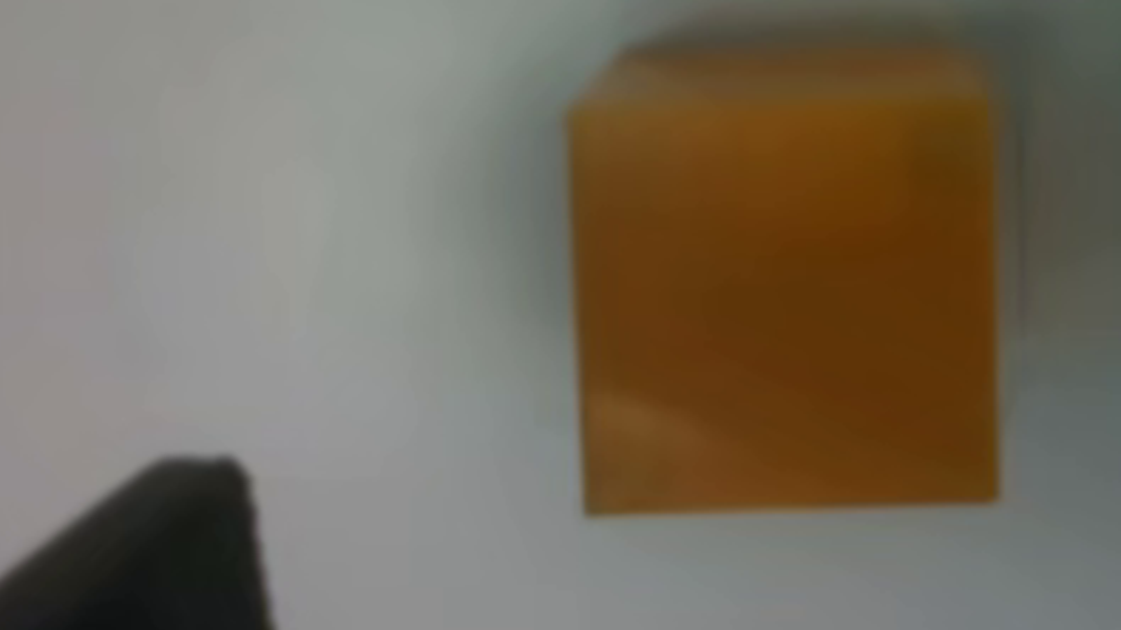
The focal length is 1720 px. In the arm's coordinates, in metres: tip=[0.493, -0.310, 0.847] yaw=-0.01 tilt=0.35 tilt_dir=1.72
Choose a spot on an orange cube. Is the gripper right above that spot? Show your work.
Orange cube: pixel (784, 208)
Spot straight below the gripper: (849, 372)
Offset right in the picture ~ -0.006 m
Offset up in the picture ~ 0.016 m
Picture right, in the arm's axes = (cos(yaw), sin(yaw)) = (cos(-0.01), sin(-0.01)) = (1.000, -0.010)
Picture up, in the arm's axes = (-sin(yaw), cos(yaw)) = (0.010, 1.000)
Move = offset right * picture right + offset up * picture up = -0.006 * (1.000, -0.010) + 0.016 * (0.010, 1.000) = (-0.006, 0.016) m
New position = tip + move = (0.493, -0.310) + (-0.006, 0.016) = (0.487, -0.294) m
Length of the move = sqrt((-0.006)**2 + 0.016**2) = 0.017 m
Lined up (within 0.02 m)? 0.017 < 0.02, so yes
